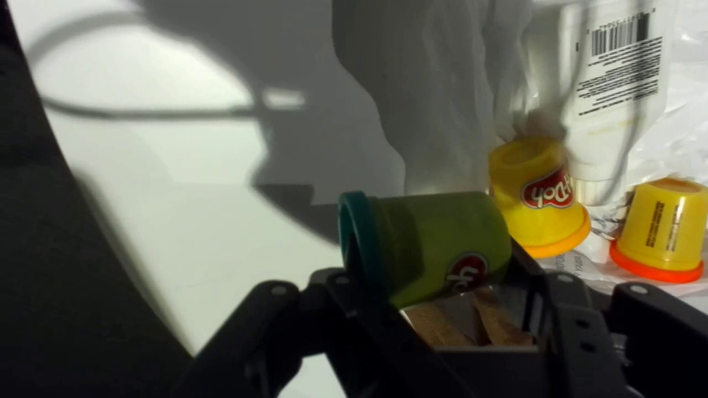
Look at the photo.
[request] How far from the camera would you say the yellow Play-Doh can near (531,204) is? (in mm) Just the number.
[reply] 218
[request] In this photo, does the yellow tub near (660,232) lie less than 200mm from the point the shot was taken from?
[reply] no
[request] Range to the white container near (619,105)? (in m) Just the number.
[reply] 0.202
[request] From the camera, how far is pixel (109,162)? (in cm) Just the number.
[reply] 21.4
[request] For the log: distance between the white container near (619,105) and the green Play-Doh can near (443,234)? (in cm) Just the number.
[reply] 13.5
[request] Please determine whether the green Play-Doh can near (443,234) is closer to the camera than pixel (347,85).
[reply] yes
